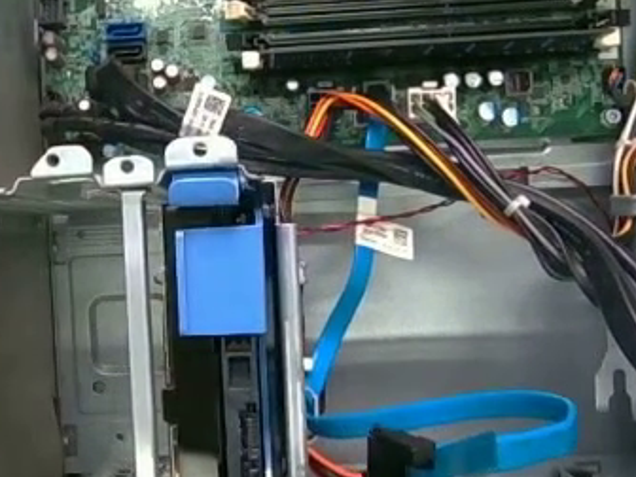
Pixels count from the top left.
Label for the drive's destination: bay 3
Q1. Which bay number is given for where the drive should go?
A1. Bay 3

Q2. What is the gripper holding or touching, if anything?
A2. No gripper can be clearly seen holding or touching anything.

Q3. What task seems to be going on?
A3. Working on the inside of a desktop computer, perhaps assembling or disassembling it.

Q4. depth from camera for pixel column 591, row 265
Tell me briefly.
A4. Somewhere near 26.2cm.

Q5. Which is farther away in this picture, the point near column 224, row 360 or pixel column 23, row 0? Answer in a sentence.
A5. Pixel column 23, row 0 is deeper.

Q6. Along the viewing direction, how far away is pixel column 604, row 330? Tell me briefly.
A6. Depth: 35.2cm.

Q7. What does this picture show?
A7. It shows the inside of a metal computer case, with a green circuit board, bundles of cables, a flat blue cable and a drive bay area with blue plastic parts.

Q8. Compare the depth of the point near column 89, row 341 and pixel column 264, row 212. Which is farther? Answer in a sentence.
A8. The more distant is the point near column 89, row 341.

